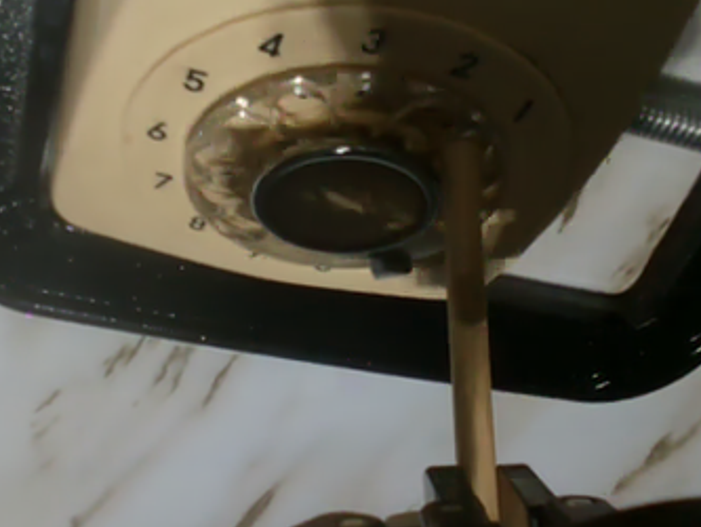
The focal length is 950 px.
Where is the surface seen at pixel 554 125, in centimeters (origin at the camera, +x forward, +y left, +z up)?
(22.1, -4.7, 3.2)

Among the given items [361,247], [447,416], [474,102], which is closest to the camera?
[474,102]

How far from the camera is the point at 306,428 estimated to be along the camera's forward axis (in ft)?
1.251

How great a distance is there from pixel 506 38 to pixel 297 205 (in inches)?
2.54

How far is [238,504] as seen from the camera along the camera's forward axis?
399 mm

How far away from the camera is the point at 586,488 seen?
1.394ft

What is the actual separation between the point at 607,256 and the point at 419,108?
0.169 m

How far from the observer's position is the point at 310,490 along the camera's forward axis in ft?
1.315

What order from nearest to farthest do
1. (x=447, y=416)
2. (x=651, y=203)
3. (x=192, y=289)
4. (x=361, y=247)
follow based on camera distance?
(x=361, y=247), (x=192, y=289), (x=651, y=203), (x=447, y=416)

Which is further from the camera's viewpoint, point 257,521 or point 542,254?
point 257,521

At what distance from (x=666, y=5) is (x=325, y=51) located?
0.231ft

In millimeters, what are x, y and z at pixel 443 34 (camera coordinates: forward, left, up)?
(196, -19, 47)

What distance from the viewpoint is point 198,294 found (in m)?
0.328

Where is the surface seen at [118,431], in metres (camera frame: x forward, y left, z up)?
(0.368, 0.090, -0.065)

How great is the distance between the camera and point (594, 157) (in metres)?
0.236

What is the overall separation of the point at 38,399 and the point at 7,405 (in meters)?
0.012

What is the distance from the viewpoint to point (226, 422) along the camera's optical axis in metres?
0.373

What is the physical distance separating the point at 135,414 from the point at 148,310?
56 mm

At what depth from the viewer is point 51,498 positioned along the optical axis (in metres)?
0.381

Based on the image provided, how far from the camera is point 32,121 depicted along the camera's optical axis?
27.8cm

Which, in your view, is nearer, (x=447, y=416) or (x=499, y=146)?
(x=499, y=146)

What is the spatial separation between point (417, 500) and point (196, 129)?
0.243m

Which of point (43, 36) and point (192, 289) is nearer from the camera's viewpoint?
point (43, 36)
